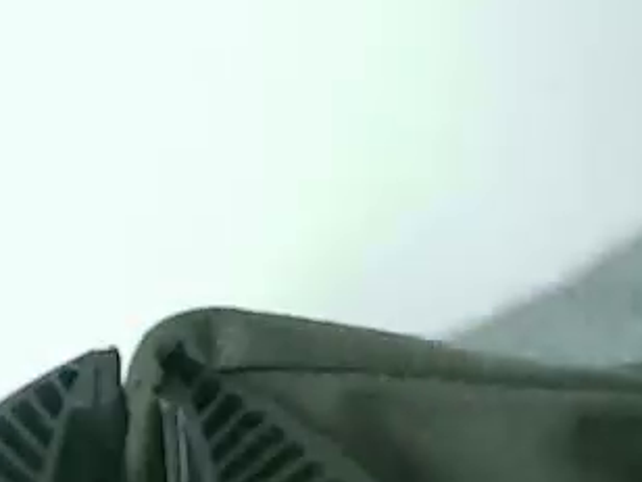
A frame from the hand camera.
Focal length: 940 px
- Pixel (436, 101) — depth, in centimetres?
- Estimated at 52.9 centimetres.
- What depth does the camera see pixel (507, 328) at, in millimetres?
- Looks like 594 millimetres.
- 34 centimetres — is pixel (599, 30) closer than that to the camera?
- No
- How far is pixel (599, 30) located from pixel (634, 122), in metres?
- Close to 0.065 metres.
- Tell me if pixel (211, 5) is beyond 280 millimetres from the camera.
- Yes
